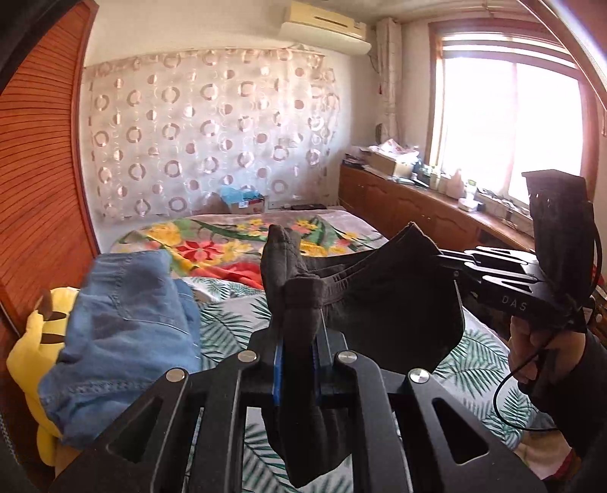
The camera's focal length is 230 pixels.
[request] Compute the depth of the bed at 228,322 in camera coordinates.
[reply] 12.6 in
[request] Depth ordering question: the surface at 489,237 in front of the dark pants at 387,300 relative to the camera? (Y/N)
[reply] N
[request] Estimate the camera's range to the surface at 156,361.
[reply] 6.1 in
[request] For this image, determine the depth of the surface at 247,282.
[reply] 31.1 in
